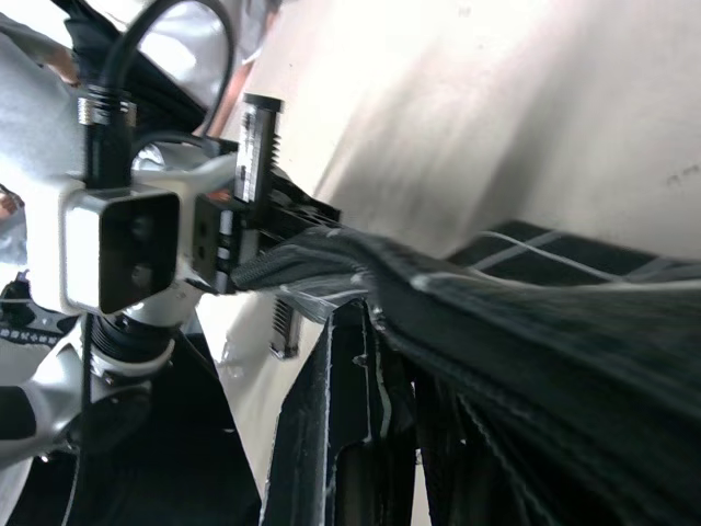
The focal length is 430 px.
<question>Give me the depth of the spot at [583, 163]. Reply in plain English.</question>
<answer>The camera is separated from the spot at [583, 163] by 17.6 cm.</answer>
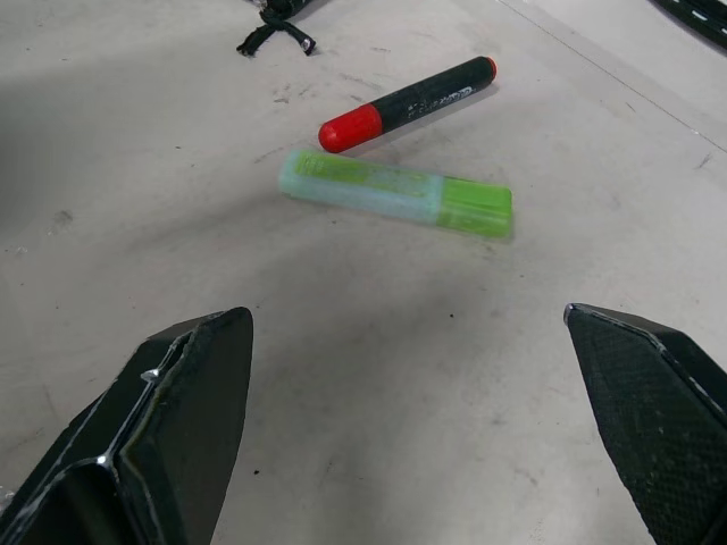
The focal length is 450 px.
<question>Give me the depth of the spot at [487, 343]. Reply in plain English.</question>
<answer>The camera is separated from the spot at [487, 343] by 17.7 cm.</answer>
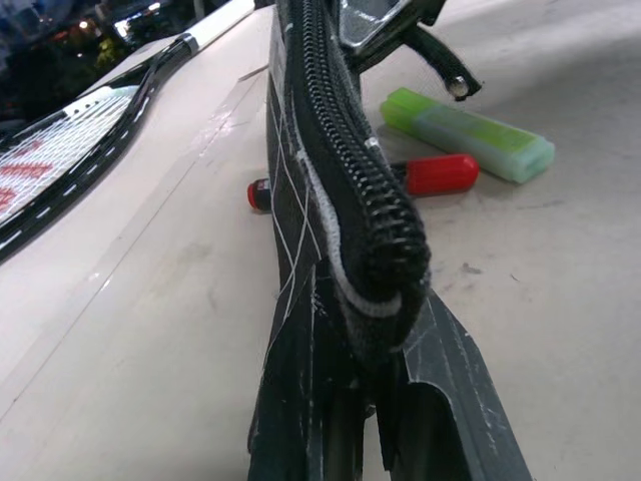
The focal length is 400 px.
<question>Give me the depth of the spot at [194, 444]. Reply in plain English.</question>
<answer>The camera is separated from the spot at [194, 444] by 14.4 cm.</answer>
